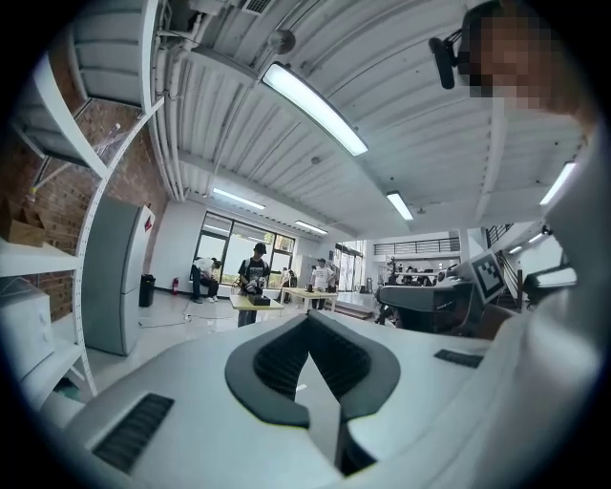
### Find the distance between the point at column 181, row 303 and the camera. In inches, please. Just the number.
87.3

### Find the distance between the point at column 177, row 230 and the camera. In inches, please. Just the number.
110.4

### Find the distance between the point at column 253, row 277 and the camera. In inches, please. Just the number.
76.7

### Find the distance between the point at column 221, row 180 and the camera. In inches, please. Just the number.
99.0

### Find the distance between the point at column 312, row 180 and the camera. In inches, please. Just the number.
95.7

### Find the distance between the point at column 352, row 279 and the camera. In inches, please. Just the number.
187.9

